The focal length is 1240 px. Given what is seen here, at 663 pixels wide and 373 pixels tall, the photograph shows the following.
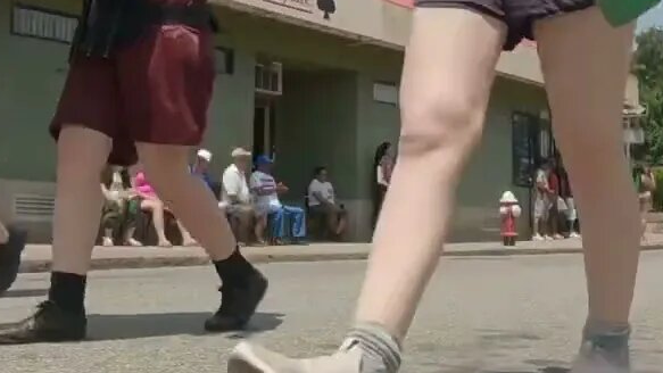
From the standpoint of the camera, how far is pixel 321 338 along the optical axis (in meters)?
4.40

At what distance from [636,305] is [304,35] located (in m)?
13.9

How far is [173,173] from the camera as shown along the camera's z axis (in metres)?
4.23

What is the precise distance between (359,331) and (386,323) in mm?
58

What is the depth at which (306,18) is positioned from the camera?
1845 centimetres

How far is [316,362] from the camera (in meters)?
2.36

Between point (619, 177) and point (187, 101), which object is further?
point (187, 101)

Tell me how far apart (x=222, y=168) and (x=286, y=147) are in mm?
3318

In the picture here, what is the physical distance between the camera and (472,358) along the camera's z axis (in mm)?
3985

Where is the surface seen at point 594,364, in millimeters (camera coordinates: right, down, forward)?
(639, 432, 3023)

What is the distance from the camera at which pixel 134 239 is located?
14.9m

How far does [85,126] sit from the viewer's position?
407 centimetres

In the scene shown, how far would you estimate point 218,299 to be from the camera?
6.43m

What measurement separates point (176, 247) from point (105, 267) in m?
2.99

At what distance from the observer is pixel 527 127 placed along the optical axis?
26220 mm

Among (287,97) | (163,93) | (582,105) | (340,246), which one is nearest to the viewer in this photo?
(582,105)

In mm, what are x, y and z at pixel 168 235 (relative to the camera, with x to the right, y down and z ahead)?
(-2001, 606, 15257)

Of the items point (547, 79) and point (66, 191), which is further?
point (66, 191)

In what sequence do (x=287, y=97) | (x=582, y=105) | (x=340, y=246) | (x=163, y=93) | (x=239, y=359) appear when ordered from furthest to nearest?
(x=287, y=97) > (x=340, y=246) > (x=163, y=93) > (x=582, y=105) > (x=239, y=359)

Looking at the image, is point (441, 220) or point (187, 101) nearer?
point (441, 220)

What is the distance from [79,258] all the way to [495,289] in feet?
12.6

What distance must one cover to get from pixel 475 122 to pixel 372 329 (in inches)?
21.0

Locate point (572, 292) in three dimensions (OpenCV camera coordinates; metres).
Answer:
(1.39, 0.61, 7.15)
